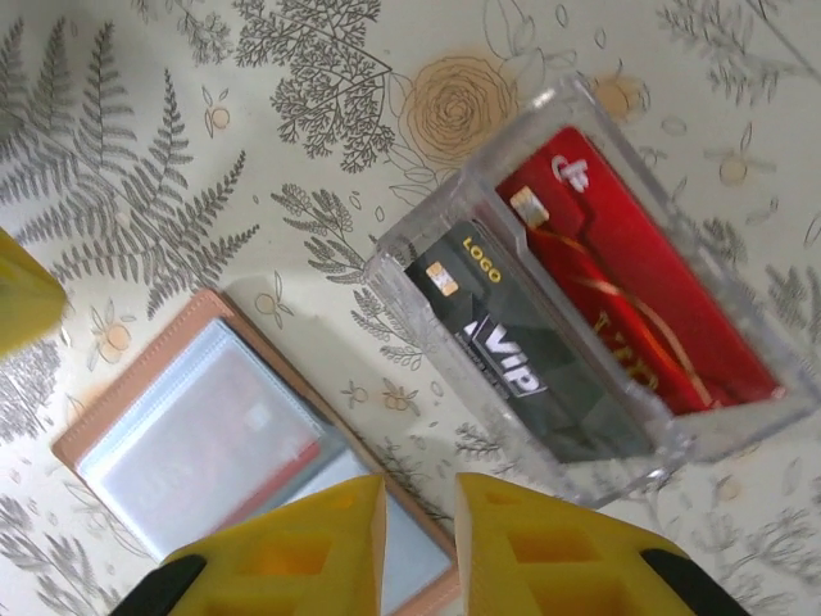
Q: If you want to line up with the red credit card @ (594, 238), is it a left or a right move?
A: Right
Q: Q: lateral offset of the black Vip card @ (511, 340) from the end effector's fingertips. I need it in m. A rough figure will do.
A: Right: 0.03 m
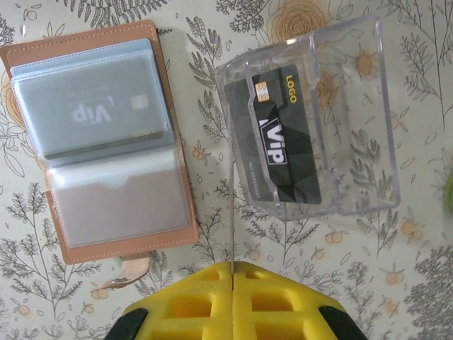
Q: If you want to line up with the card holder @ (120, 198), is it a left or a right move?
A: Left
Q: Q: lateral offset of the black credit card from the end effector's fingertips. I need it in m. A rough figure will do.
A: Right: 0.03 m
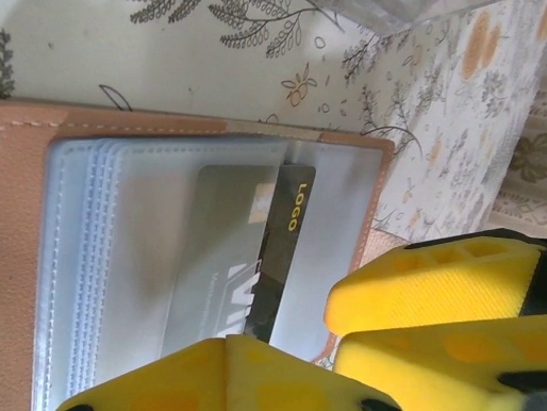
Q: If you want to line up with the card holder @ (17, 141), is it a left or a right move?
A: Left
